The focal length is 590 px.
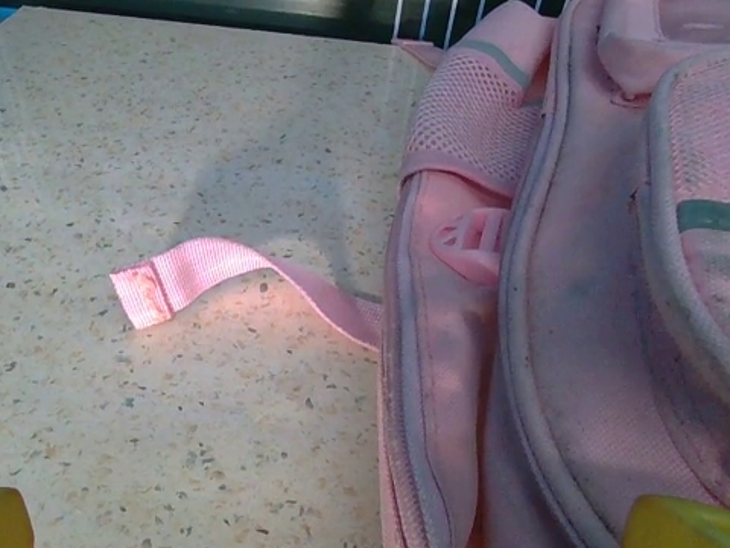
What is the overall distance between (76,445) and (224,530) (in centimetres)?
5.6

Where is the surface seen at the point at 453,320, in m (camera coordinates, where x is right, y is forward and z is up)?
(0.024, 0.166, -0.013)

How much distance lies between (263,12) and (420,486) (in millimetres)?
394

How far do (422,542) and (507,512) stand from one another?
0.080ft

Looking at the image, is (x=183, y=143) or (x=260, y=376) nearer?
(x=260, y=376)

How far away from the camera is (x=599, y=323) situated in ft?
0.476

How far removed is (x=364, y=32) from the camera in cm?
43.5

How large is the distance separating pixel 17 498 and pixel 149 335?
0.129m

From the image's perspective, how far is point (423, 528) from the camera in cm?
11.8

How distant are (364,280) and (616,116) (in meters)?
0.109

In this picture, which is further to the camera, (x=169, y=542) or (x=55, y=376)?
(x=55, y=376)

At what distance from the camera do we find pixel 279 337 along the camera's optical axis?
0.218 meters

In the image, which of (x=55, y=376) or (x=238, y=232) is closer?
(x=55, y=376)

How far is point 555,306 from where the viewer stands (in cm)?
15.3

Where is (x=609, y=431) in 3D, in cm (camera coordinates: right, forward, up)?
(5.2, 12.8, -3.3)

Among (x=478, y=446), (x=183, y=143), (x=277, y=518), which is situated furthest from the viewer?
(x=183, y=143)

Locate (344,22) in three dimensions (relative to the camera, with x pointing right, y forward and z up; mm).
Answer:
(-15, 431, 179)

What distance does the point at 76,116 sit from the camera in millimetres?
314

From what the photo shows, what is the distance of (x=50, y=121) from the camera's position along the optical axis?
30.9cm

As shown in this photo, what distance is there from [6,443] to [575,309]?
171 millimetres

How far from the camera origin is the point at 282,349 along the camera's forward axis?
8.41 inches

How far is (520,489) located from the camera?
13.0cm

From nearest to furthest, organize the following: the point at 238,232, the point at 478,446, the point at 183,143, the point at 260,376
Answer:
the point at 478,446
the point at 260,376
the point at 238,232
the point at 183,143
